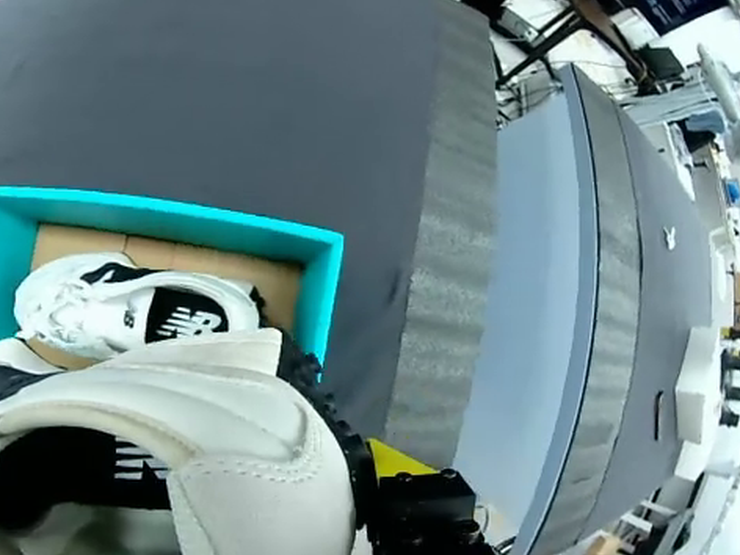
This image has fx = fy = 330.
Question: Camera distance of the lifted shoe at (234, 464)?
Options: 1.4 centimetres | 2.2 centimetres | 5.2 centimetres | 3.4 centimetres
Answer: 5.2 centimetres

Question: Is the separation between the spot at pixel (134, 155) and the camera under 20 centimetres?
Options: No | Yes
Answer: No

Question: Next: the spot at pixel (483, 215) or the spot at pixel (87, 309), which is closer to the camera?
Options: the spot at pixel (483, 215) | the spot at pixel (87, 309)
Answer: the spot at pixel (87, 309)

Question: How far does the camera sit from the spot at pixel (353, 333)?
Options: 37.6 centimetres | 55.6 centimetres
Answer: 37.6 centimetres

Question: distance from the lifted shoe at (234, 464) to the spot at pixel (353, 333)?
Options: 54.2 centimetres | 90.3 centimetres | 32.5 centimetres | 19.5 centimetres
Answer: 32.5 centimetres

